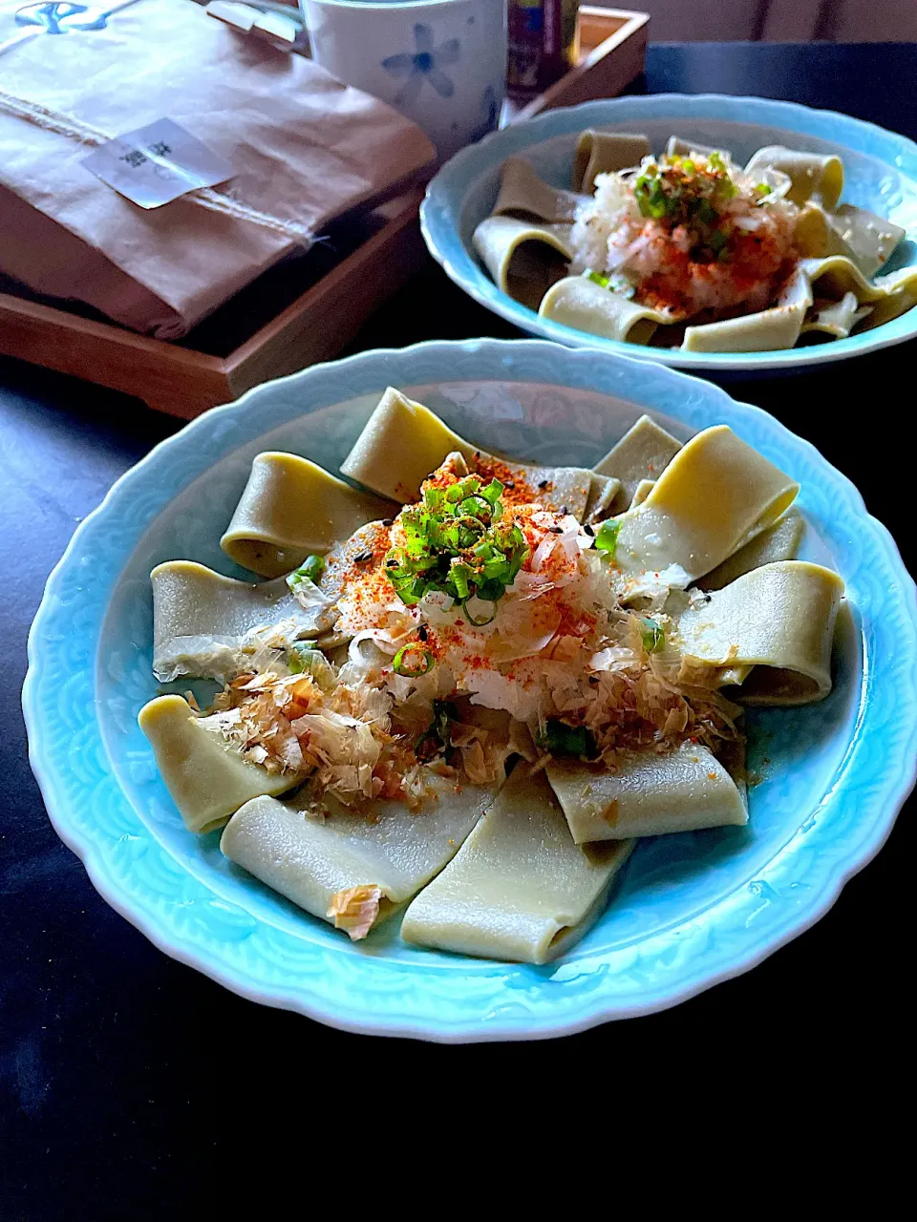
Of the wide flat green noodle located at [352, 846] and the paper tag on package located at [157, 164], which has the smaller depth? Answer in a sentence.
Checking the wide flat green noodle located at [352, 846] against the paper tag on package located at [157, 164], the one with less depth is the wide flat green noodle.
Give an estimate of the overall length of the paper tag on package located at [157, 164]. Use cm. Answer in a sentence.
Physically, the paper tag on package located at [157, 164] is about 5.7 cm in length.
